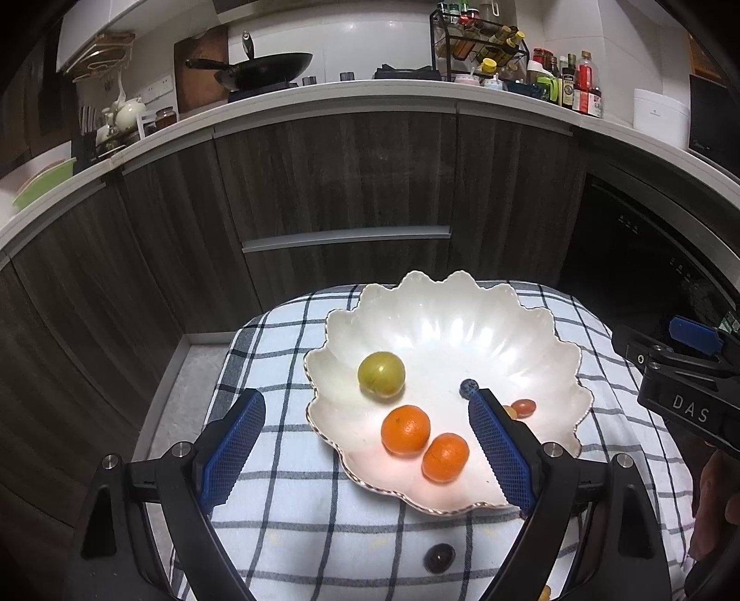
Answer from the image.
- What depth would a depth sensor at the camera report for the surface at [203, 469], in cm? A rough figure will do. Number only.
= 6
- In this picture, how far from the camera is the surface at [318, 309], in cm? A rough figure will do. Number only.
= 41
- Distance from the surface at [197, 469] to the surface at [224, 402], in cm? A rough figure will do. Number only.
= 26
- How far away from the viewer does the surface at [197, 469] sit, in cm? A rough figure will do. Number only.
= 6
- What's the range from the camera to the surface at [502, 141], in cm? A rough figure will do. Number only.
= 55
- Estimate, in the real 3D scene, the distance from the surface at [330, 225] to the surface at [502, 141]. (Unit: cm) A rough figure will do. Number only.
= 50
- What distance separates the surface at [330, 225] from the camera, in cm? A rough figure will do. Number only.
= 71
